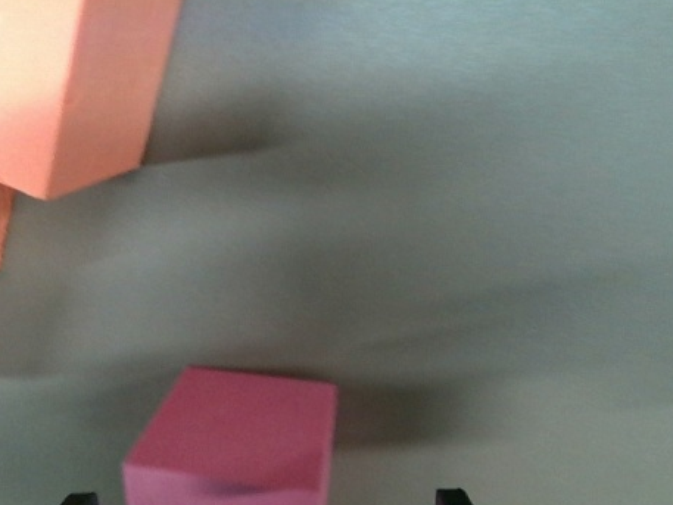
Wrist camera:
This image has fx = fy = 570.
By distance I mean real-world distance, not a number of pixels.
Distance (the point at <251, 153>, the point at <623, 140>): 11.5 centimeters
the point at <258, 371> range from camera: 21.5 centimeters
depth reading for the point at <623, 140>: 17.8 centimeters
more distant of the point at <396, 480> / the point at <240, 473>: the point at <396, 480>
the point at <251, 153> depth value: 18.9 centimeters
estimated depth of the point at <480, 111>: 17.9 centimeters
